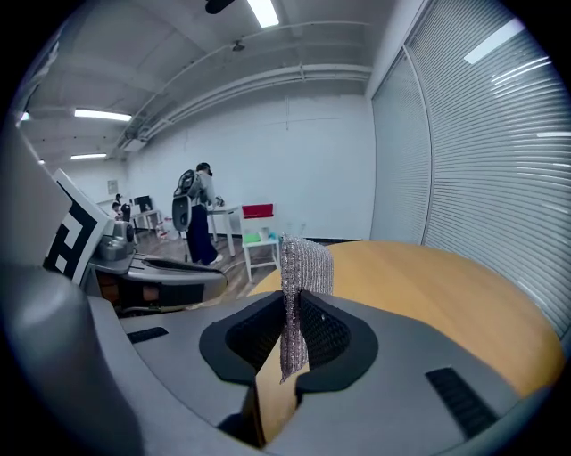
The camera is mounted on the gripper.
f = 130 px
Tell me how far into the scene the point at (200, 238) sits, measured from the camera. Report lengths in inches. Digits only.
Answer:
60.3
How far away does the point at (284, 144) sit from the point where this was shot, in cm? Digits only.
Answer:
200.7
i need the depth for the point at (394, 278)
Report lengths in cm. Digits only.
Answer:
34.6
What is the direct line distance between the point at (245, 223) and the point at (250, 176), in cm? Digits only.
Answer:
137.8
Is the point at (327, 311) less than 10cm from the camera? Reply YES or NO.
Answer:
YES.
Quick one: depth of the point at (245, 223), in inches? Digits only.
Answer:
47.9
